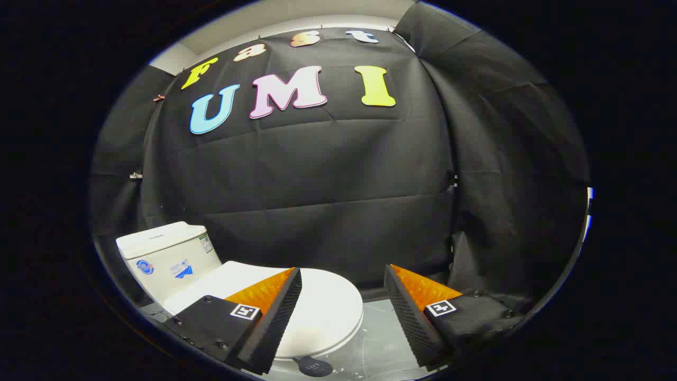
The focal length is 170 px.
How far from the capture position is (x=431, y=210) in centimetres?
74.2

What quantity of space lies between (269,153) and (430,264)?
3.278ft

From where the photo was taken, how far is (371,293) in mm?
718

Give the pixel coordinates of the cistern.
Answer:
[166, 259]

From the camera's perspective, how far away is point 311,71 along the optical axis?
2.076 ft

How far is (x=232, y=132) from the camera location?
636 millimetres

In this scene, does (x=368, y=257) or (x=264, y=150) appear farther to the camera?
(x=368, y=257)

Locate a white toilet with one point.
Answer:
[321,310]

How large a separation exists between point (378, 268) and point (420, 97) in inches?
39.43

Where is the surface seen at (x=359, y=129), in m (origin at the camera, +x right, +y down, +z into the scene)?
(0.071, -0.331, 0.686)

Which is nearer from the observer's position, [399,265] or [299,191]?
[299,191]

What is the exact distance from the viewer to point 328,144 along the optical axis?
68.0 centimetres

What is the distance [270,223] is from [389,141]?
64.5 cm

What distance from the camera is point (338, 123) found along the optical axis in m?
0.676

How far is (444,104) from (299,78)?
0.754 meters

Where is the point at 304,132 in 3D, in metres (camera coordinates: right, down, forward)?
(-0.162, -0.315, 0.667)

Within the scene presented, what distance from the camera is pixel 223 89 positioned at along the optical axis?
1.960 feet

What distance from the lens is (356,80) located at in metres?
0.658
